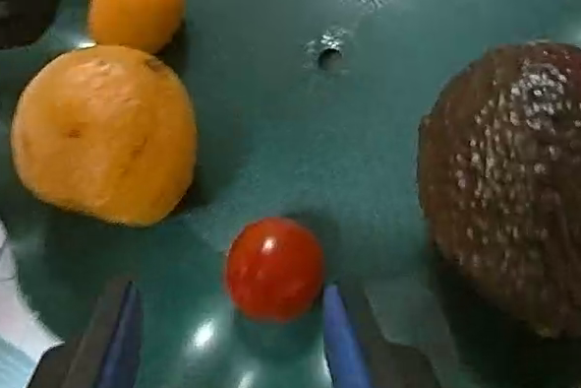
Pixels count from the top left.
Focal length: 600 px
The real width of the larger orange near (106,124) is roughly 2.1 inches.
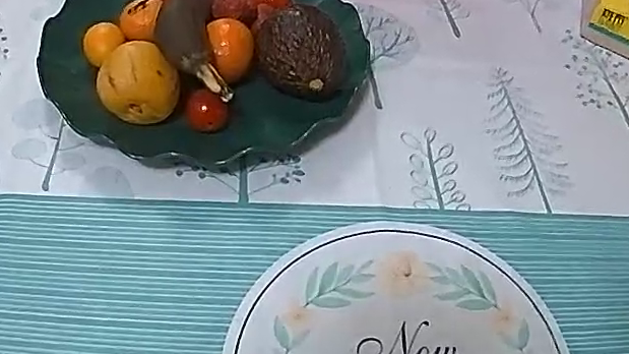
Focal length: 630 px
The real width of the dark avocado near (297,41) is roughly 2.3 inches.
